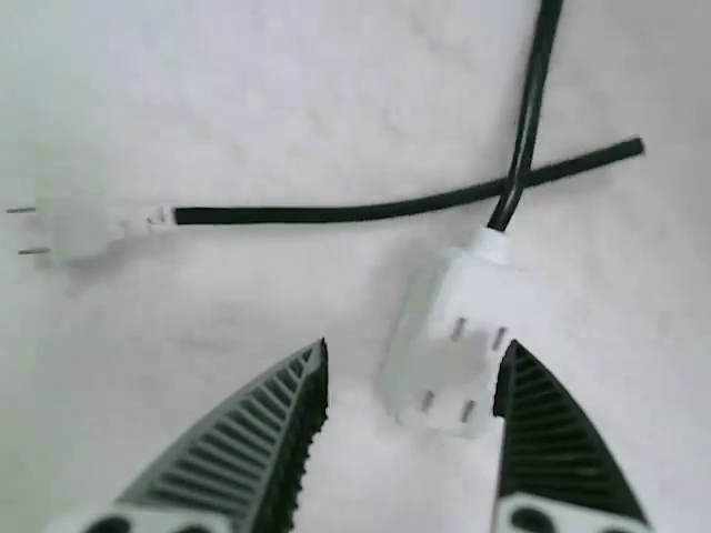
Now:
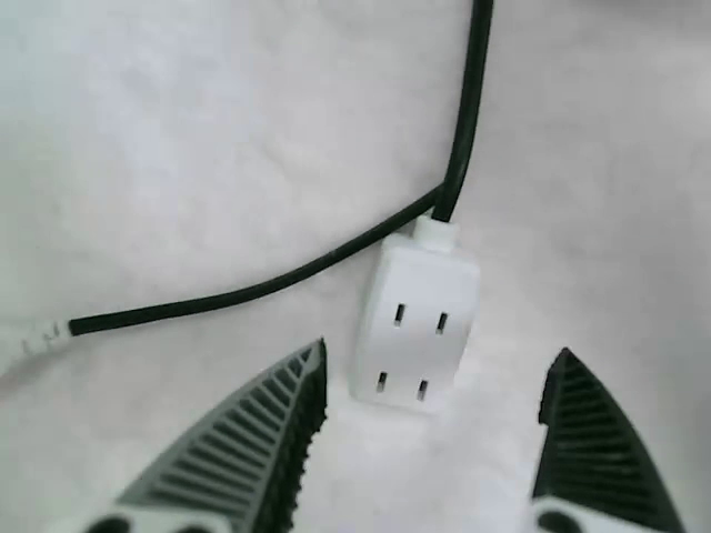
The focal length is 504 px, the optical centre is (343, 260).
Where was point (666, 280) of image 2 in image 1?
out of view
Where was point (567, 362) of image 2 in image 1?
on the gripper
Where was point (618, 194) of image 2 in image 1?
out of view
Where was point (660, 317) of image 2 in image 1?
out of view
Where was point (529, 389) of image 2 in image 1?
[663, 344]
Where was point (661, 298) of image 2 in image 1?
out of view
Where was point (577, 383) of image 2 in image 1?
on the gripper
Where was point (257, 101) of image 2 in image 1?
out of view
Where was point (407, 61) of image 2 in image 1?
out of view
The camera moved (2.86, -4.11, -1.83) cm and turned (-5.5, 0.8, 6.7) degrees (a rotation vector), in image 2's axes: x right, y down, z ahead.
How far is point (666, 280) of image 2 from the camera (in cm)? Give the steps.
Match in image 1: out of view, so can't triangulate
Estimated depth ≈ 14.5 cm
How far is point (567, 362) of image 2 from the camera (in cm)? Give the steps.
Match in image 1: it moves with the camera, so can't triangulate
Estimated depth ≈ 11.2 cm
